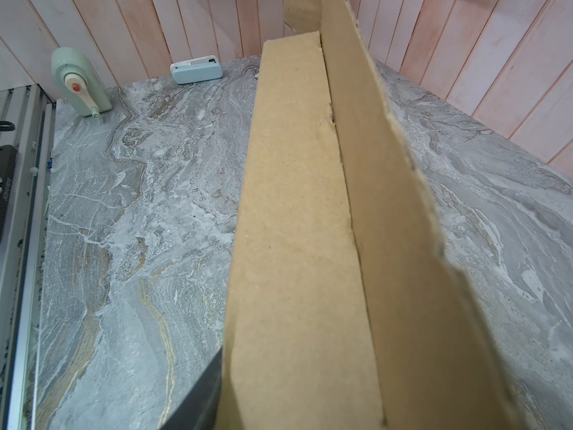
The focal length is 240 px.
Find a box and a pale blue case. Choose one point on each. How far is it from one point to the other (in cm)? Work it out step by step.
Box: pixel (360, 342), depth ~ 6.9 cm
Pale blue case: pixel (200, 69), depth ~ 51.8 cm
Offset in the image plane ~ 39.3 cm
Depth offset = 51.8 - 6.9 = 44.9 cm
Total distance = sqrt(offset in the image plane**2 + depth offset**2) = sqrt(39.3**2 + 44.9**2) = 59.7 cm
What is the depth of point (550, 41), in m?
0.358
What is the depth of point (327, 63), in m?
0.160
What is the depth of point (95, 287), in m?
0.265
